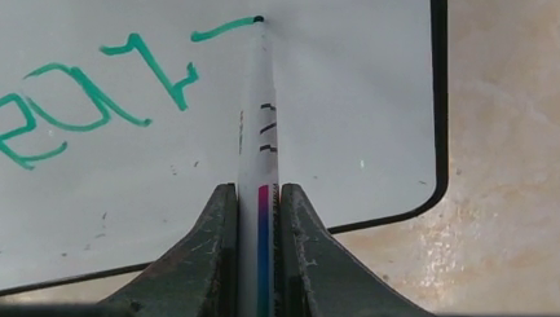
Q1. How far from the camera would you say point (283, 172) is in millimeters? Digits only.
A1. 243

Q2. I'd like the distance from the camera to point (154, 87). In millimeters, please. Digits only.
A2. 200

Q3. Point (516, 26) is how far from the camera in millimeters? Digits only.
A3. 295

